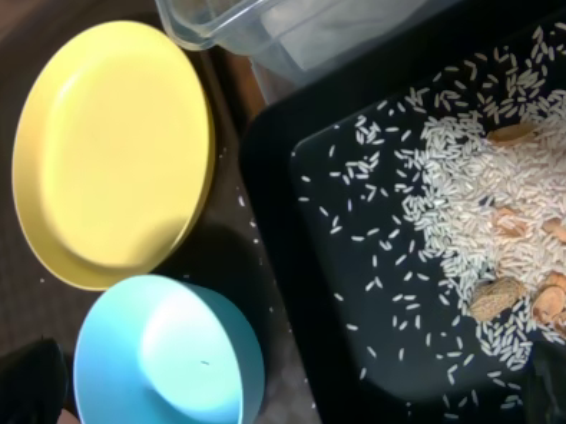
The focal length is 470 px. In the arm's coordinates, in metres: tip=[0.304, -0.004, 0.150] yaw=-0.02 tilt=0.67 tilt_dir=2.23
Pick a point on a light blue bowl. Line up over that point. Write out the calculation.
Light blue bowl: pixel (169, 361)
Where the gripper would land: (427, 302)
Offset right in the picture ~ -0.160 m
Offset up in the picture ~ -0.046 m
Picture right, in the arm's axes = (cos(yaw), sin(yaw)) = (cos(-0.02), sin(-0.02)) = (1.000, -0.020)
Picture up, in the arm's axes = (-sin(yaw), cos(yaw)) = (0.020, 1.000)
Move = offset right * picture right + offset up * picture up = -0.160 * (1.000, -0.020) + (-0.046) * (0.020, 1.000) = (-0.161, -0.043) m
New position = tip + move = (0.304, -0.004) + (-0.161, -0.043) = (0.143, -0.047) m
Length of the move = sqrt((-0.161)**2 + (-0.043)**2) = 0.167 m
Already lined up (within 0.02 m)? 0.167 >= 0.02, so no
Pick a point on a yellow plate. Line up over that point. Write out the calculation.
Yellow plate: pixel (112, 156)
Where the gripper would land: (427, 302)
Offset right in the picture ~ -0.216 m
Offset up in the picture ~ 0.091 m
Picture right, in the arm's axes = (cos(yaw), sin(yaw)) = (cos(-0.02), sin(-0.02)) = (1.000, -0.020)
Picture up, in the arm's axes = (-sin(yaw), cos(yaw)) = (0.020, 1.000)
Move = offset right * picture right + offset up * picture up = -0.216 * (1.000, -0.020) + 0.091 * (0.020, 1.000) = (-0.214, 0.095) m
New position = tip + move = (0.304, -0.004) + (-0.214, 0.095) = (0.090, 0.091) m
Length of the move = sqrt((-0.214)**2 + 0.095**2) = 0.234 m
Already lined up (within 0.02 m)? 0.234 >= 0.02, so no
